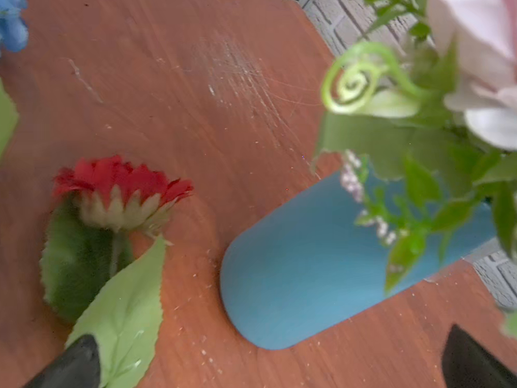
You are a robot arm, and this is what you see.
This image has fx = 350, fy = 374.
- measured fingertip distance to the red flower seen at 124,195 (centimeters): 17
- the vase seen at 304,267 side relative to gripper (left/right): right
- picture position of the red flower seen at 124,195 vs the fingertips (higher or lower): higher
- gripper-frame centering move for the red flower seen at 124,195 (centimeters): 10 left / 4 down
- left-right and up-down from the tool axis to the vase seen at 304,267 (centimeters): 2 right / 8 down
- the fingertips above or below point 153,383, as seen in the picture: above
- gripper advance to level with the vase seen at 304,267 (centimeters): 12
